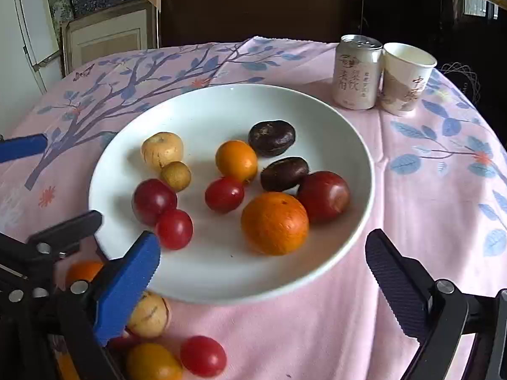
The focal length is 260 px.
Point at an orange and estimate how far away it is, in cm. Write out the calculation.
Position in the image: (274, 221)
Endpoints: (261, 194), (290, 252)
Size in pixels = √((290 − 261)² + (252 − 194)²) = 65 px
Physical size ≈ 4.3 cm
Distance from the camera = focal length × physical size / size in pixels = 260 × 4.3 / 65 = 17.2 cm
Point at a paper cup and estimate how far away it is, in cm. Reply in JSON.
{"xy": [408, 67], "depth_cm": 26.1}
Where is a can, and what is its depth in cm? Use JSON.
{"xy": [357, 74], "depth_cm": 29.4}
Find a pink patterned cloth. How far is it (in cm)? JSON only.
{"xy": [324, 351], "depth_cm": 13.5}
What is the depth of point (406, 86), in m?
0.281
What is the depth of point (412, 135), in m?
0.280
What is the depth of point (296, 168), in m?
0.208
